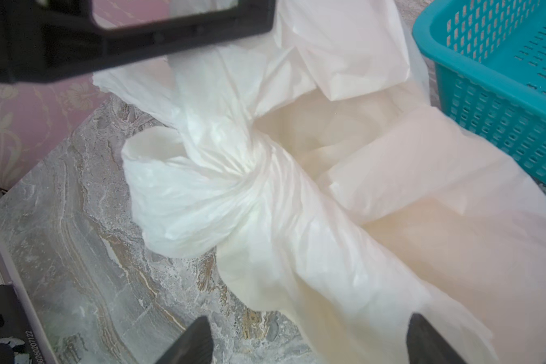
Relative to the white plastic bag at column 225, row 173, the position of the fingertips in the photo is lower.
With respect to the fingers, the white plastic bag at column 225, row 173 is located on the left.
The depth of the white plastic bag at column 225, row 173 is 0.108 m.
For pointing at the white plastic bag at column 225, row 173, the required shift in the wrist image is up.
